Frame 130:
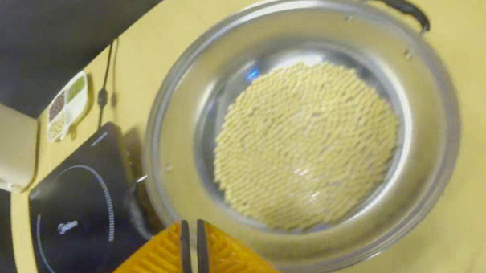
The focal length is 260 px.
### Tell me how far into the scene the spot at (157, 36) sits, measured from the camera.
about 44 centimetres

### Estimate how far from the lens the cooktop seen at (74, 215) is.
about 26 centimetres

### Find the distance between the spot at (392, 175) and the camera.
about 19 centimetres

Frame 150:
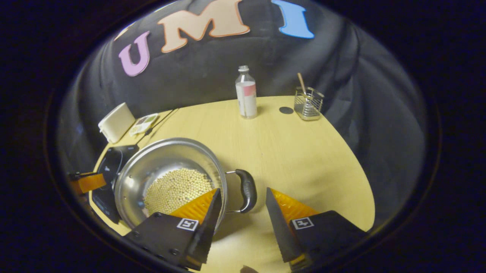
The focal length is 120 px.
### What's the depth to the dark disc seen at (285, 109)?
about 42 centimetres

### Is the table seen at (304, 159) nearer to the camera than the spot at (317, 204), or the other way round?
the spot at (317, 204)

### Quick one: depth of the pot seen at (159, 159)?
about 24 centimetres

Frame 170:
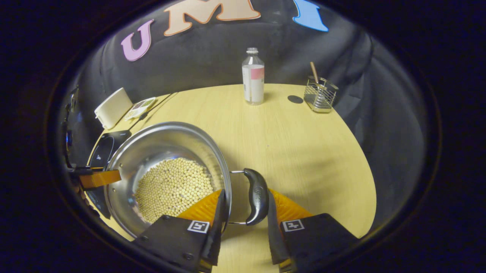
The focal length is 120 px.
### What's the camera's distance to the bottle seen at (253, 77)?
about 28 centimetres

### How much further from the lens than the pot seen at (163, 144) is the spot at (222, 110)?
about 14 centimetres

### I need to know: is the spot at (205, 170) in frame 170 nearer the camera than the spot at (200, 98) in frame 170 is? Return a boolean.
true

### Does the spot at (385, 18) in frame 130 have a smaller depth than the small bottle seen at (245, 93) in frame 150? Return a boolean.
true

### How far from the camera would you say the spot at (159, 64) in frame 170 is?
about 34 centimetres

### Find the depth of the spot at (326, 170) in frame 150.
about 23 centimetres

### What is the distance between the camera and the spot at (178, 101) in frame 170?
about 41 centimetres

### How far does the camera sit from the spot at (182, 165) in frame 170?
about 21 centimetres

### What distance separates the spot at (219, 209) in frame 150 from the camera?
about 11 centimetres

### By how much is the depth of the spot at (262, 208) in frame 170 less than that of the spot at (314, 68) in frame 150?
29 centimetres

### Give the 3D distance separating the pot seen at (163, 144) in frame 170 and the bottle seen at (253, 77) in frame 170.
about 28 centimetres

